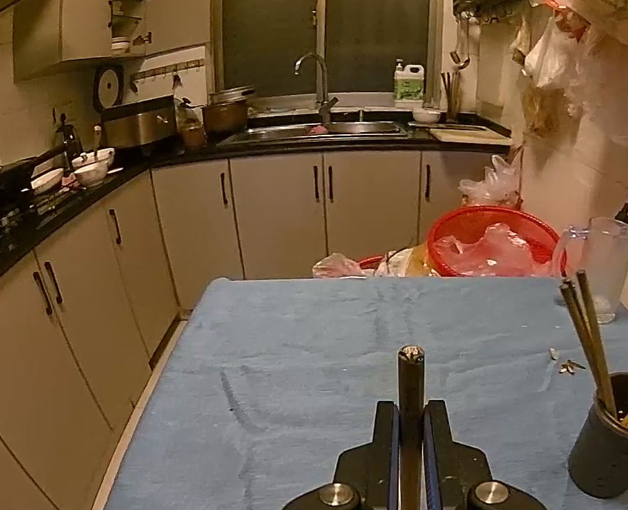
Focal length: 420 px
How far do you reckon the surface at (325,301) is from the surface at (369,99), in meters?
1.632m
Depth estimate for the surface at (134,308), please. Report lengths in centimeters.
149.8cm
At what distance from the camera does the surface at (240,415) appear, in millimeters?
431mm
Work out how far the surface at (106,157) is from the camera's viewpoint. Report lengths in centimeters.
141.9cm
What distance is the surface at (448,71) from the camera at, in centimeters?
178.9cm
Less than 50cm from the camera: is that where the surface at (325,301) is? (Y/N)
N
